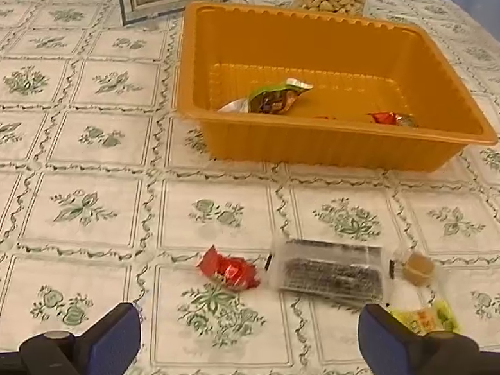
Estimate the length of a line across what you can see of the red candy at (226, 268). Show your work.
Real size ≈ 4.1 cm
Opposite edges: (202, 256), (258, 284)
Apparent size = √((258 - 202)² + (284 - 256)²) = 63 px
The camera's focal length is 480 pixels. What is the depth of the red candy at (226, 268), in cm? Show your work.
Distance from the camera = focal length × real size / apparent size = 480 × 4.1 / 63 = 31.2 cm
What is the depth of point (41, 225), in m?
0.320
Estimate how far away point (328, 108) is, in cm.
47.4
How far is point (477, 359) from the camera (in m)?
0.086
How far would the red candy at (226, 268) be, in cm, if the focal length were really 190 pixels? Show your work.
Distance from the camera = focal length × real size / apparent size = 190 × 4.1 / 63 = 12.4 cm
